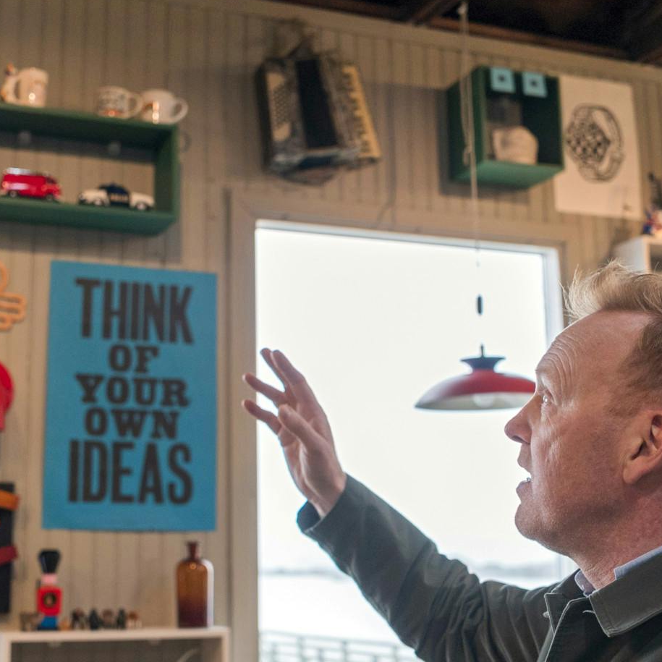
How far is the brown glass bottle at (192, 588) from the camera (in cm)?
336.7
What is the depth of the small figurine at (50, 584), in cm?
328.1
